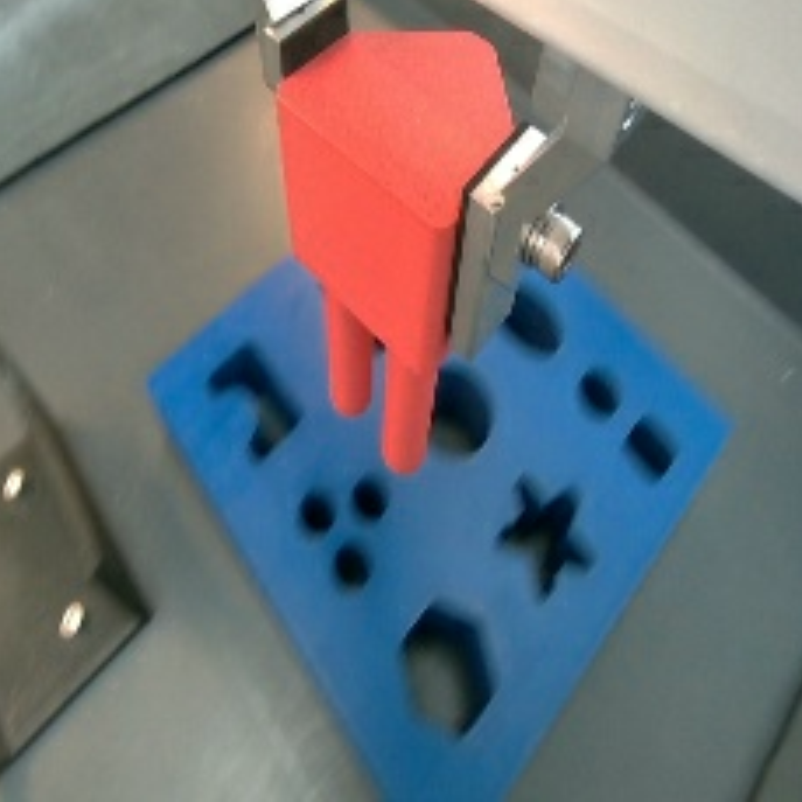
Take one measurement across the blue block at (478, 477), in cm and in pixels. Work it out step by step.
Real size ≈ 23.4 cm
Edge pixels: (269, 603), (666, 365)
Size in the image = √((666 - 269)² + (603 - 365)²) = 463 px
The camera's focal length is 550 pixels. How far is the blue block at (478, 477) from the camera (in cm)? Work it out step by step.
Depth = focal length · real size / size in the image = 550 · 23.4 / 463 = 27.8 cm
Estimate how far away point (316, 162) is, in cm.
12.6
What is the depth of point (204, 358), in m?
0.303
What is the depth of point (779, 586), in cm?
30.6
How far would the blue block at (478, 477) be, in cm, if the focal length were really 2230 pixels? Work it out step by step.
Depth = focal length · real size / size in the image = 2230 · 23.4 / 463 = 112.7 cm
